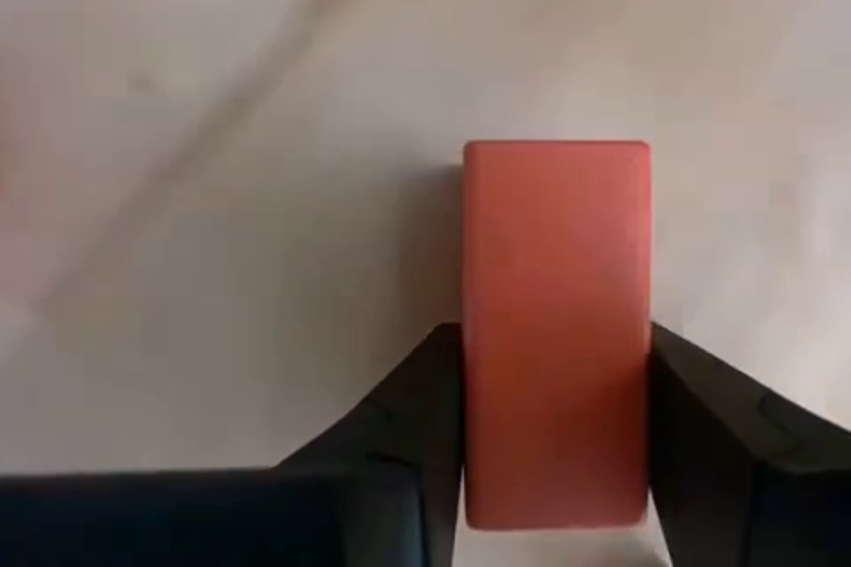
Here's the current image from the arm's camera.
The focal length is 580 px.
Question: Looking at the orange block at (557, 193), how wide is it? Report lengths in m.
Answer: 0.027m

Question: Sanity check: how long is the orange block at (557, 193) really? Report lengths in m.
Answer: 0.057m

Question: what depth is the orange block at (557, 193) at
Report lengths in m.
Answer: 0.084m

